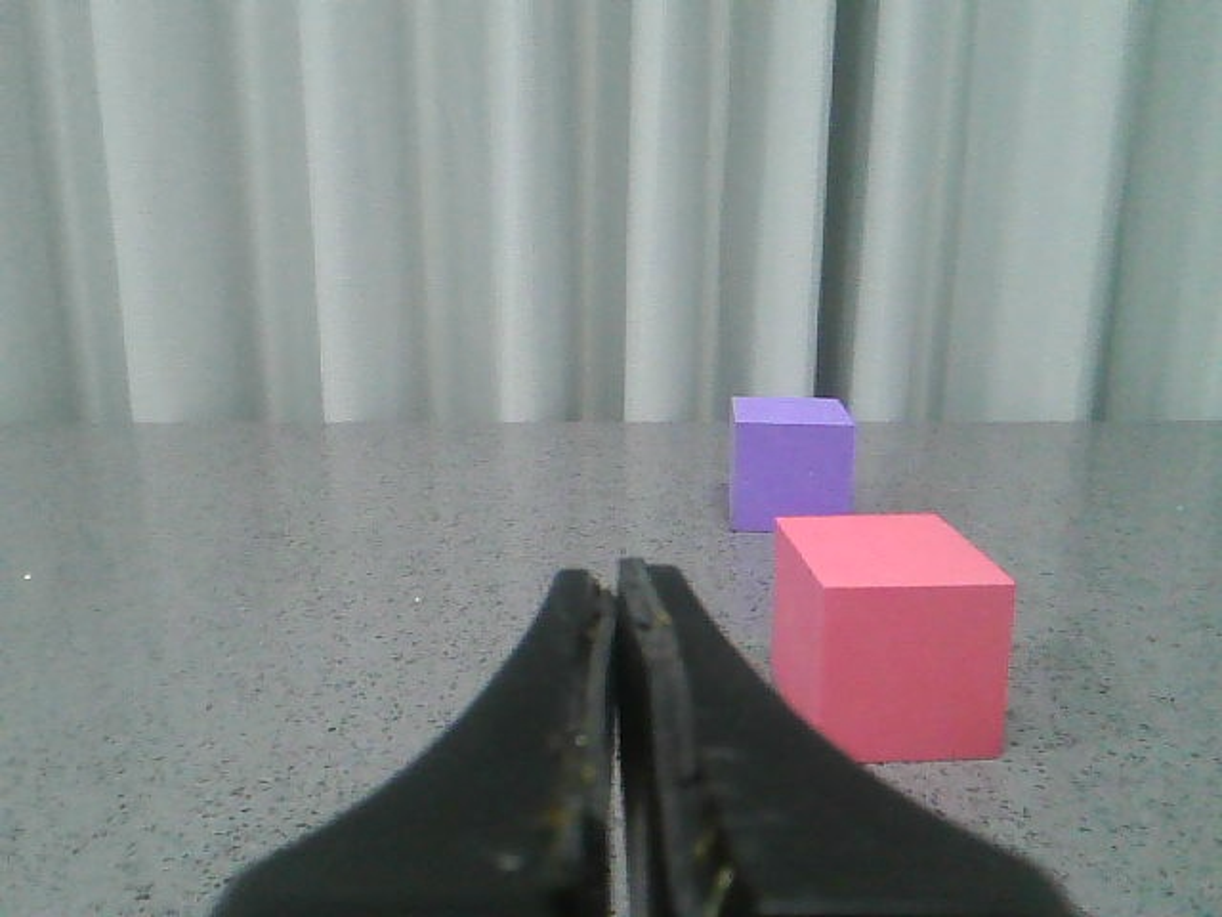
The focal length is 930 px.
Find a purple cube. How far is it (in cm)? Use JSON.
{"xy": [791, 461], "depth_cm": 48.1}
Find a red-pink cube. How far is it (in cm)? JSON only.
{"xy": [892, 633], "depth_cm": 28.8}
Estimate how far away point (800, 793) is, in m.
0.063
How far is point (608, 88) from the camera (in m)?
0.687
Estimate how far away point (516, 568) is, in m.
0.445
